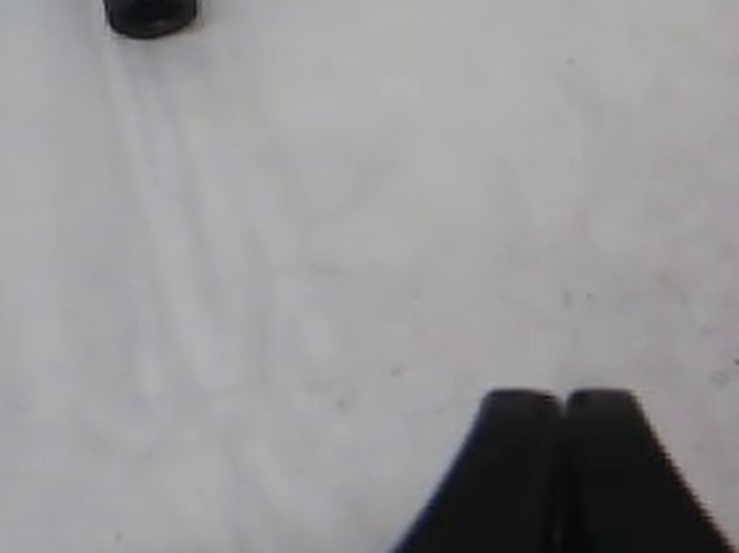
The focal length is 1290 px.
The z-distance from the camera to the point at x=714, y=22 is 12 inches.
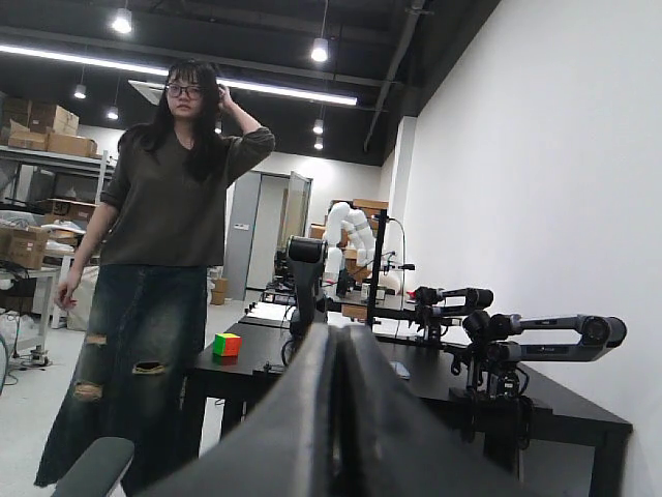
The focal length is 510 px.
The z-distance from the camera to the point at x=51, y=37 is 217 inches.
